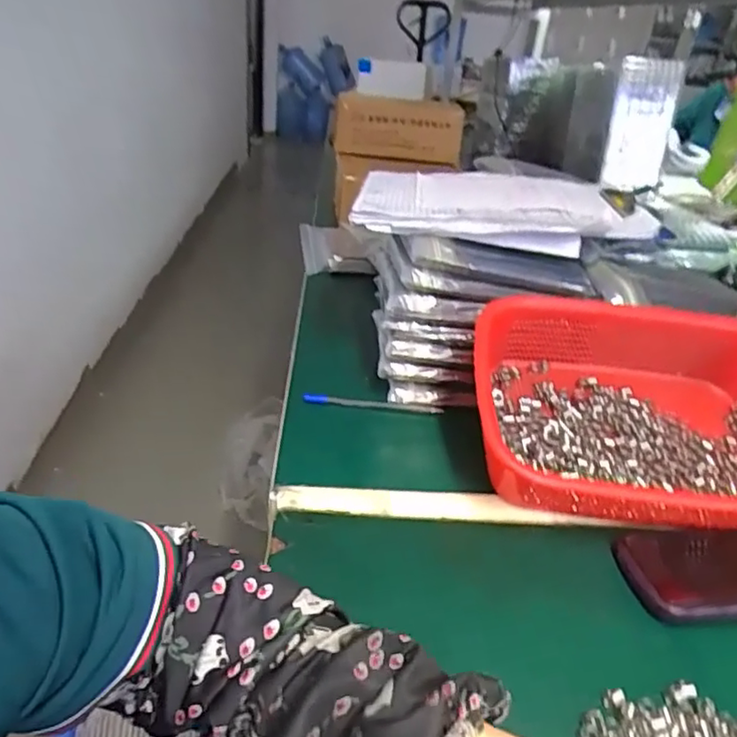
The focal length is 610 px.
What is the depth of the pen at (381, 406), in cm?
62.1
